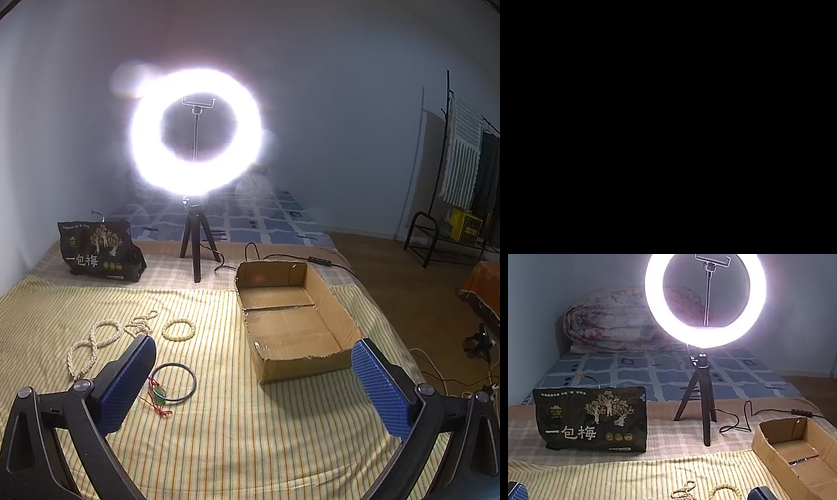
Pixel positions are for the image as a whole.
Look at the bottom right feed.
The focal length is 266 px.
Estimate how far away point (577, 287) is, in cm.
157.4
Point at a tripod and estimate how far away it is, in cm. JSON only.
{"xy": [704, 380], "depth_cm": 57.7}
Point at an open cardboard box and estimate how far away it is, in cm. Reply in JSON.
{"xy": [812, 471], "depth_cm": 46.4}
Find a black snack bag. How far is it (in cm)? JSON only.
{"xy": [591, 419], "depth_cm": 54.5}
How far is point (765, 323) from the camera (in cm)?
175.5
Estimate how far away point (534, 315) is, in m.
0.944
